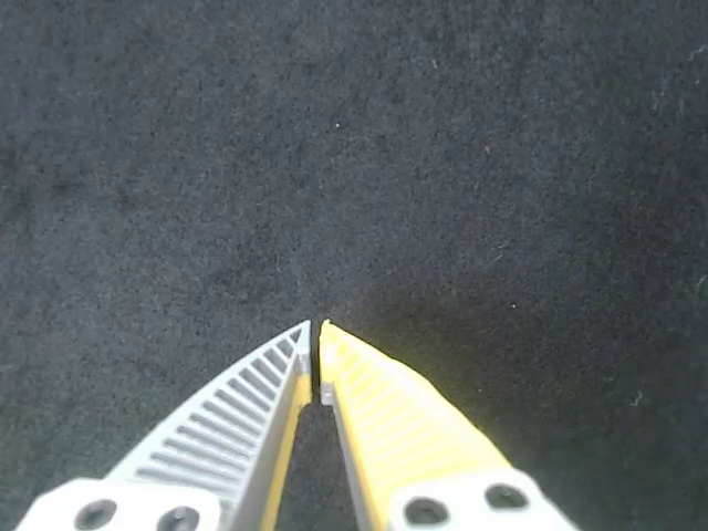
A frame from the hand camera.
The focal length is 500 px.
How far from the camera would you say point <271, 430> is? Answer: 9.2 cm
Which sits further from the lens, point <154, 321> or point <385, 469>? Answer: Point <154, 321>
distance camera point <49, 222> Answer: 15.4 cm
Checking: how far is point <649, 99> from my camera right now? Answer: 15.0 cm
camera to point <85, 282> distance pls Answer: 15.4 cm
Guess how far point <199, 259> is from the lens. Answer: 15.3 cm
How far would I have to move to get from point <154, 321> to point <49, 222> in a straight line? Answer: 4.4 cm
